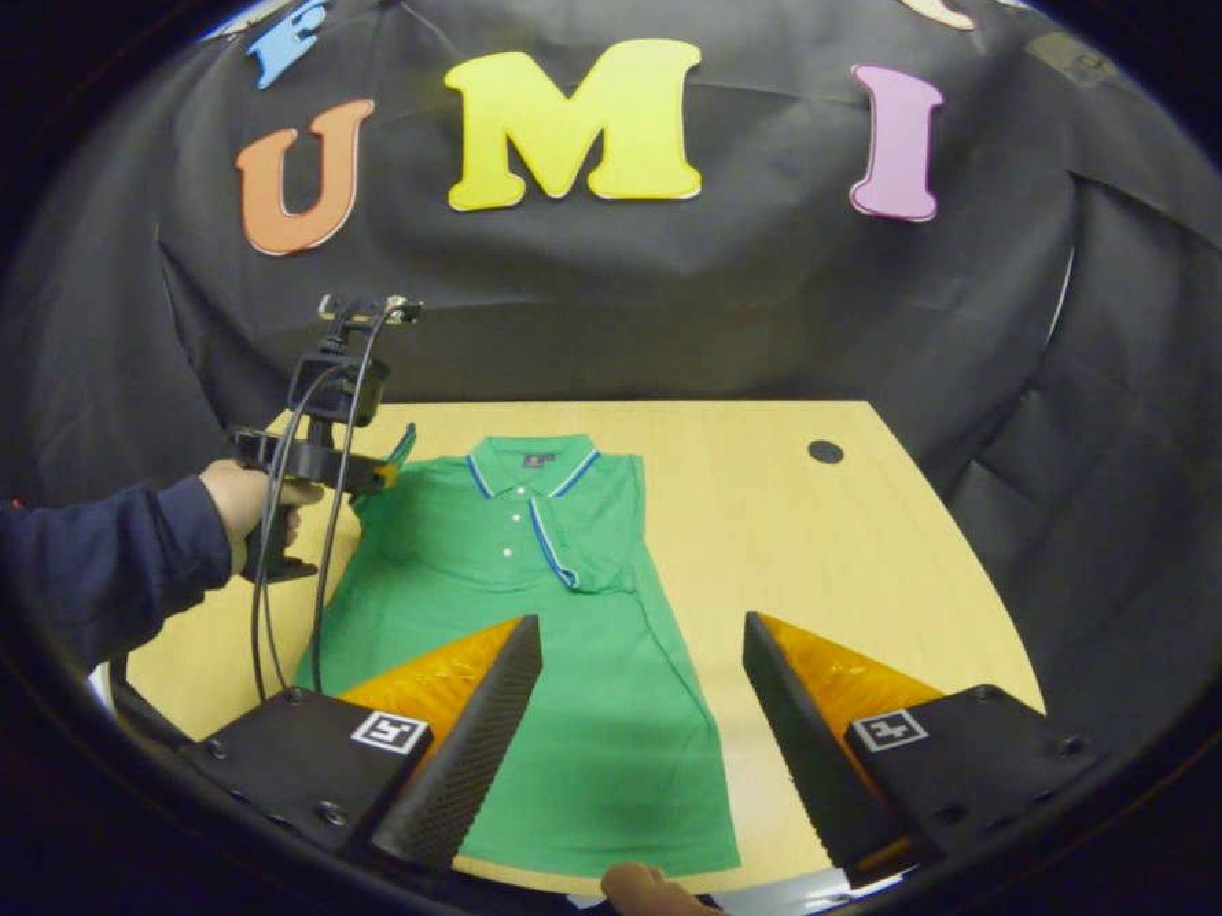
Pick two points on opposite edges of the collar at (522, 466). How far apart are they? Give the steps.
True size ~ 16.2 cm
Opposite edges: (471, 468), (591, 464)
Apparent size = sqrt((591 - 471)**2 + (468 - 464)**2) = 120 px
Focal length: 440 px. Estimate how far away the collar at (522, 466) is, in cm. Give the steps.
Distance from the camera = focal length * true size / apparent size = 440 * 16.2 / 120 = 59.4 cm
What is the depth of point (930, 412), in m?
0.721
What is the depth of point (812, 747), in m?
0.069
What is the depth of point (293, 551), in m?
0.408
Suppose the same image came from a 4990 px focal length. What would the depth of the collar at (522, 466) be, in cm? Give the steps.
Distance from the camera = focal length * true size / apparent size = 4990 * 16.2 / 120 = 673.6 cm
